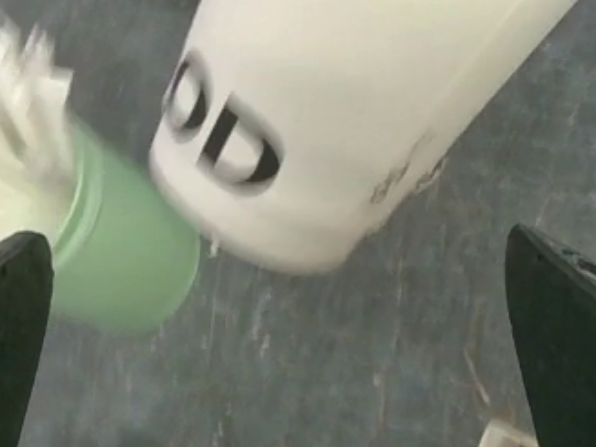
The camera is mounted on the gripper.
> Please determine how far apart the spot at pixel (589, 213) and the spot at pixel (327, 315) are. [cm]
17.3 cm
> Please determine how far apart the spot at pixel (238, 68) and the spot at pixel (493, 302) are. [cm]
35.2 cm
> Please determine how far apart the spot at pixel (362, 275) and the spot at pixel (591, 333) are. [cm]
40.1 cm
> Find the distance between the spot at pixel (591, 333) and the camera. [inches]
4.3 in
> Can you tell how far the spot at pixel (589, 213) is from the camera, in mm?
480 mm
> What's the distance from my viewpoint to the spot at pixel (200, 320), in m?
0.531 m
